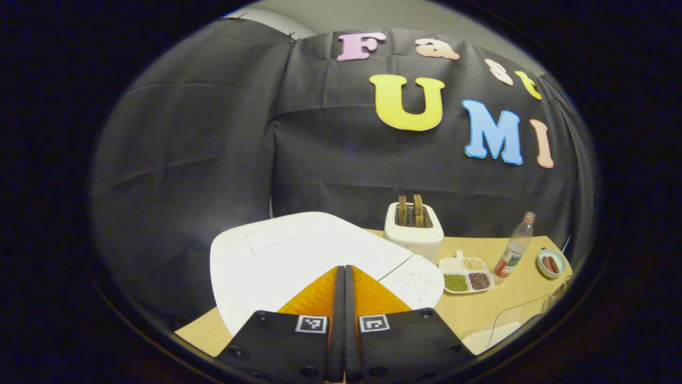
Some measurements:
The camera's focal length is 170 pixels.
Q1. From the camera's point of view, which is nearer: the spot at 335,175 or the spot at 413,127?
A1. spot at 413,127

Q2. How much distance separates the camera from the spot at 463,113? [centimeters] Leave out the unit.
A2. 52.1

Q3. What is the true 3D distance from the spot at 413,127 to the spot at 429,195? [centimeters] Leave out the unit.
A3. 32.3

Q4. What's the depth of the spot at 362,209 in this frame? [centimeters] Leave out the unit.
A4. 73.6

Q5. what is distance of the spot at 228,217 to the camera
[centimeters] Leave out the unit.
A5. 63.1

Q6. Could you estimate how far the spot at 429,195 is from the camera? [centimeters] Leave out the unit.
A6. 64.3

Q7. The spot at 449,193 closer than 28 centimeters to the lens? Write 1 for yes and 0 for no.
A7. 0

